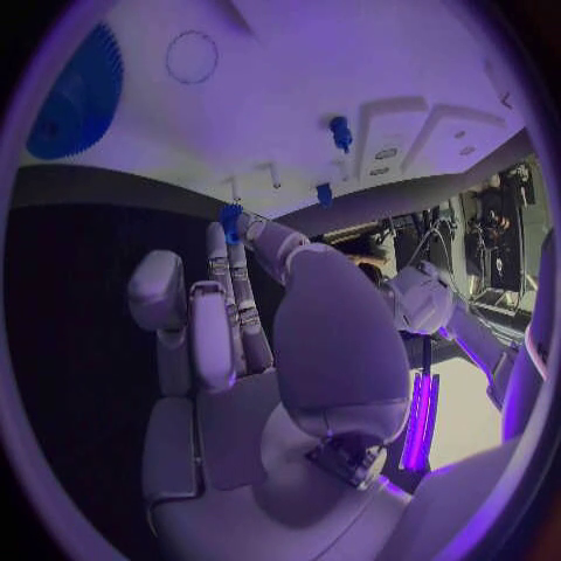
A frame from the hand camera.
The surface at (x=216, y=109) is at a depth of 6.7 centimeters.
The surface at (x=200, y=177) is at a depth of 12.2 centimeters.
In camera coordinates, the surface at (x=297, y=188) has a depth of 19.5 centimeters.
The surface at (x=286, y=163) has a depth from the camera of 13.8 centimeters.
The camera depth at the surface at (x=279, y=149) is 11.6 centimeters.
The camera sees the surface at (x=311, y=172) at a depth of 16.0 centimeters.
